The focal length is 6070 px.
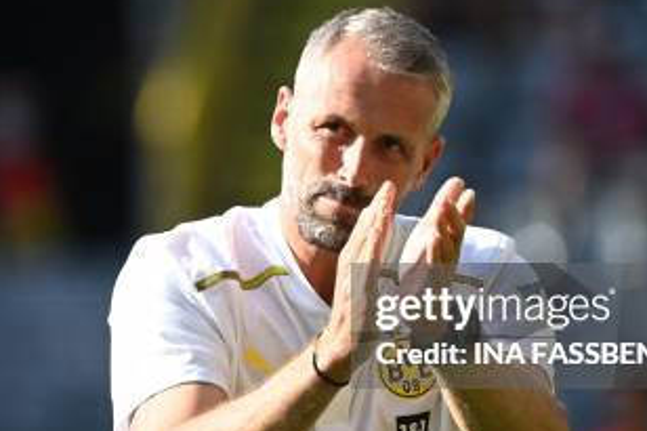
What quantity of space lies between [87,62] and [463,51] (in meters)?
11.0

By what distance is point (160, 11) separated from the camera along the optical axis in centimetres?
3889

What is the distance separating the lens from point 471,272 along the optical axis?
371 inches

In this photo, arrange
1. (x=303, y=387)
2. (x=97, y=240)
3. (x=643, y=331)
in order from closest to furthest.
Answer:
1. (x=303, y=387)
2. (x=643, y=331)
3. (x=97, y=240)

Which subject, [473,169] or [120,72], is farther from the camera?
[120,72]

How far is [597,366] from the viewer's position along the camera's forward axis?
31.7ft

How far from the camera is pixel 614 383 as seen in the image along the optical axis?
10010 mm

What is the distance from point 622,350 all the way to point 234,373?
754 millimetres

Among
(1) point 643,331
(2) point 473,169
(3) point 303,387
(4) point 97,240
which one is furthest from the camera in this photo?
(4) point 97,240

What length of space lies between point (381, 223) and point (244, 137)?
2748cm

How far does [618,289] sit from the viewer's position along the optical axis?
385 inches

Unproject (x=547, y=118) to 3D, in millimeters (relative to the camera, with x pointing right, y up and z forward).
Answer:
(1209, 522, 32800)

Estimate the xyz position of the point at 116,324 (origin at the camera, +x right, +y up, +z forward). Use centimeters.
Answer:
(-32, -17, 930)

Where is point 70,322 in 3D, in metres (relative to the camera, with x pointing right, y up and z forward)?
(-1.28, -0.54, 30.72)

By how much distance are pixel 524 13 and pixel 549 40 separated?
2.26ft

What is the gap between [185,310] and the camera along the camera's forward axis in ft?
30.1

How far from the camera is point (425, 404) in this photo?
9.26m

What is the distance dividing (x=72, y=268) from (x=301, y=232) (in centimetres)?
2316

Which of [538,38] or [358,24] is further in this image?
[538,38]

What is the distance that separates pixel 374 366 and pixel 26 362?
71.1 ft

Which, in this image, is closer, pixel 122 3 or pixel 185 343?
pixel 185 343

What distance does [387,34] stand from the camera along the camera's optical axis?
893cm

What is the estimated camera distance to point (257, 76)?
36.7 meters
